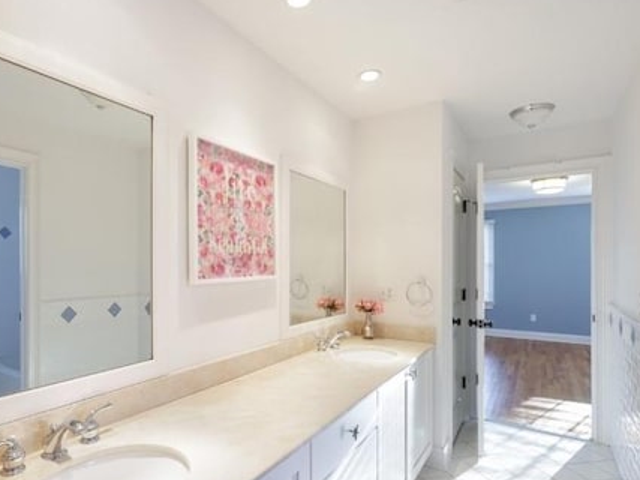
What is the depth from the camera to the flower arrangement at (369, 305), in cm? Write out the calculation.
Edges: (355, 304), (383, 307)
Actual size across the view ≈ 18.6 cm
Size in pixels = √((383 − 355)² + (307 − 304)²) = 28 px
Focal length ≈ 420 px
Depth = focal length × actual size / size in pixels = 420 × 18.6 / 28 = 279.0 cm
